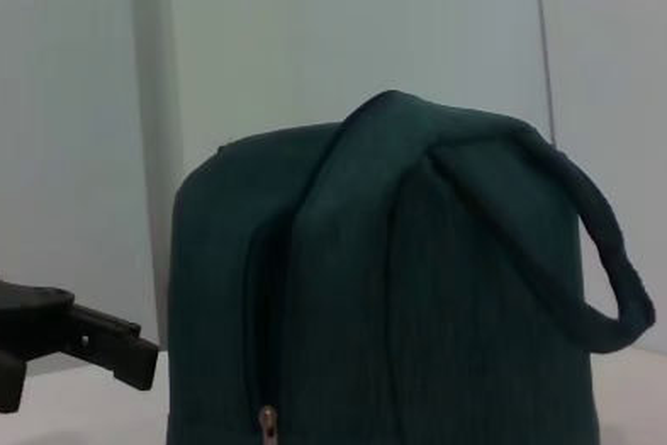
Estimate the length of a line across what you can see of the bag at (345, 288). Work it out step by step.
Actual span ~ 19.2 cm
Opposite edges: (170, 288), (644, 288)
Span in pixels = 644 - 170 = 474 px
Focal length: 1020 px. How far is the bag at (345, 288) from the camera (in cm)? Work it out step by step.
Depth = focal length * actual span / span in pixels = 1020 * 19.2 / 474 = 41.3 cm
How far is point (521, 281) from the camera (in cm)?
40.1
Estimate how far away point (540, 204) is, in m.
0.42
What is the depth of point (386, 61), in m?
0.94
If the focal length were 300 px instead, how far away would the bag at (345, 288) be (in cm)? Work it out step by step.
Depth = focal length * actual span / span in pixels = 300 * 19.2 / 474 = 12.2 cm
